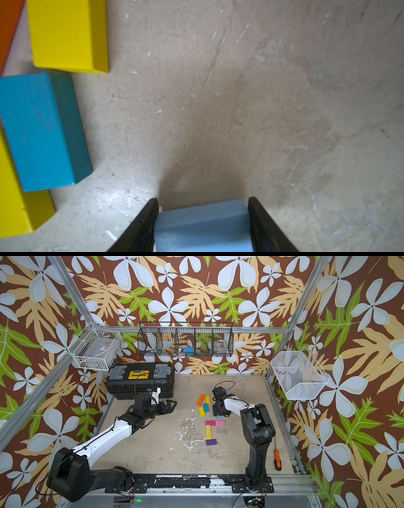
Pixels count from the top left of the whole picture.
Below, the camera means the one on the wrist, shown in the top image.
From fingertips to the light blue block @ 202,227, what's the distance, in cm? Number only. 1.3
